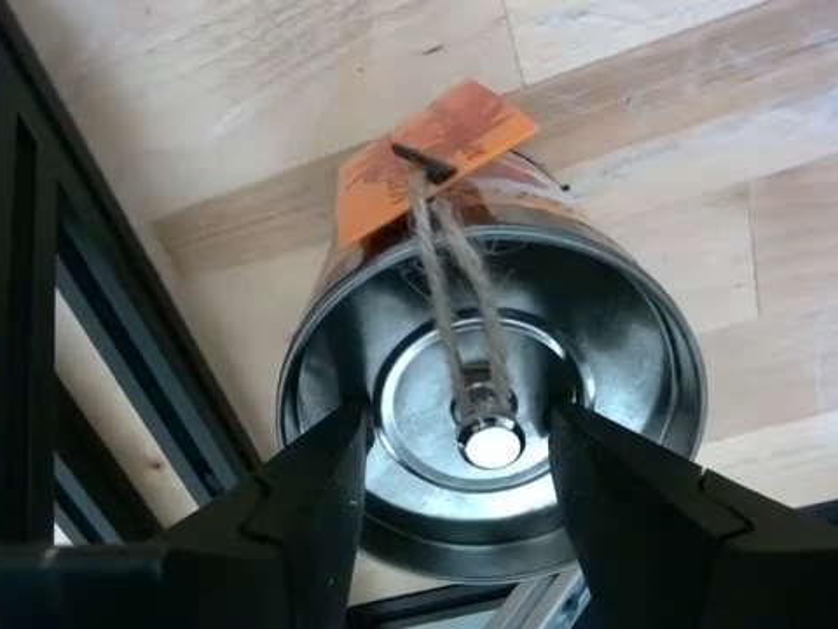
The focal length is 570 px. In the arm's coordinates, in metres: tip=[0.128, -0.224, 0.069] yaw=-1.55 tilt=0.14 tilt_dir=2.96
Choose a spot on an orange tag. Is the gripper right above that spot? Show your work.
Orange tag: pixel (454, 137)
Where the gripper would land: (451, 419)
Offset right in the image: about 0.001 m
Offset up in the image: about 0.047 m
Image right, in the arm's axes = (cos(yaw), sin(yaw)) = (cos(-1.55), sin(-1.55)) = (0.021, -1.000)
Image up, in the arm's axes = (-sin(yaw), cos(yaw)) = (1.000, 0.021)
Move = offset right * image right + offset up * image up = 0.001 * (0.021, -1.000) + 0.047 * (1.000, 0.021) = (0.047, 0.000) m
Target = tip + move = (0.128, -0.224) + (0.047, 0.000) = (0.175, -0.224) m
Distance to move = sqrt(0.047^2 + 0.000^2) = 0.047 m
Lined up (within 0.02 m)? 0.047 >= 0.02, so no
